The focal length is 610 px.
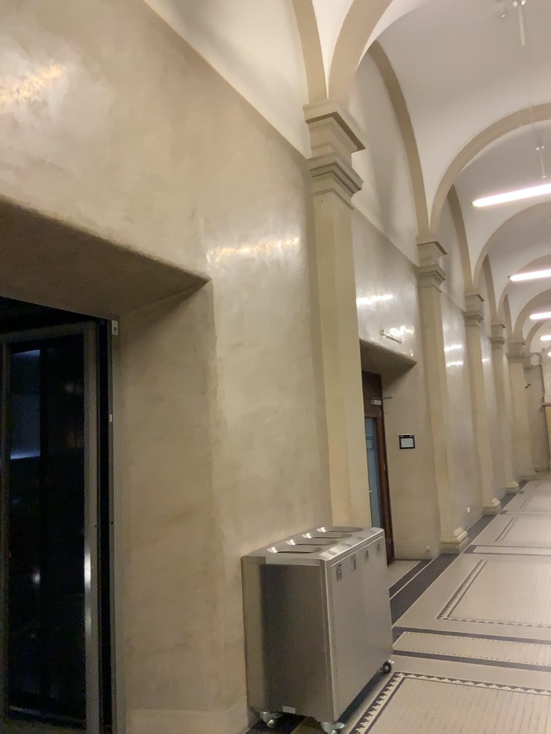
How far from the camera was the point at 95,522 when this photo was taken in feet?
12.1

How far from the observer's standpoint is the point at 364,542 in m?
4.32

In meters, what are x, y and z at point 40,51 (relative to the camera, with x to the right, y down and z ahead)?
(-1.04, -1.36, 2.70)

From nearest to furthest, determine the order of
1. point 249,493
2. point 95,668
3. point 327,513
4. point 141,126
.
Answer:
point 141,126 < point 95,668 < point 249,493 < point 327,513

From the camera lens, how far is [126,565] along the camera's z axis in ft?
12.1

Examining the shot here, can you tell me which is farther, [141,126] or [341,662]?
[341,662]

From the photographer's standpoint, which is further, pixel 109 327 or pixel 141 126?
pixel 109 327

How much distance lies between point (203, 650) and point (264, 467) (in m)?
1.24

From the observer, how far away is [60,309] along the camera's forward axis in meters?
3.56

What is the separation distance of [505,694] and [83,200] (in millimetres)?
3925

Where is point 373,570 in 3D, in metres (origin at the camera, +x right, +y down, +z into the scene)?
(0.72, 1.55, 4.47)

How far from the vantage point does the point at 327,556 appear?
3695 mm

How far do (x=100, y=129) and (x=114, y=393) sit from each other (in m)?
1.57

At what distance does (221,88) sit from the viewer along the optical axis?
13.9 ft

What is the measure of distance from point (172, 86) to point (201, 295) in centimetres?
126

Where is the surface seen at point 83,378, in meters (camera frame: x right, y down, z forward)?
(-1.22, 0.12, 3.90)

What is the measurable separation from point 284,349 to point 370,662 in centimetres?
234

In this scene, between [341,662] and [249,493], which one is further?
[249,493]

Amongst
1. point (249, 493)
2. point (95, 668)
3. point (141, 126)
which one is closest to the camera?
point (141, 126)

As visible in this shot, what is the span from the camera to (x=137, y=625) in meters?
3.62

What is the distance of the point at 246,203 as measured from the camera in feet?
14.6

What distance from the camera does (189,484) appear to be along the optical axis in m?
3.66

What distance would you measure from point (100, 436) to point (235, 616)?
1392 millimetres
